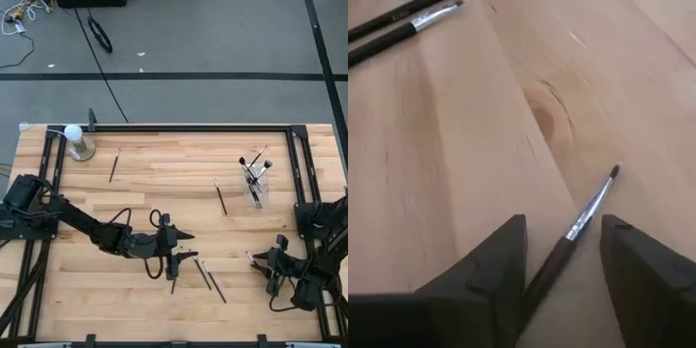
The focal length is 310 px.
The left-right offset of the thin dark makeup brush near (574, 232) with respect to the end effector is 2 mm to the right.
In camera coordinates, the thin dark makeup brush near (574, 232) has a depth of 103 mm.
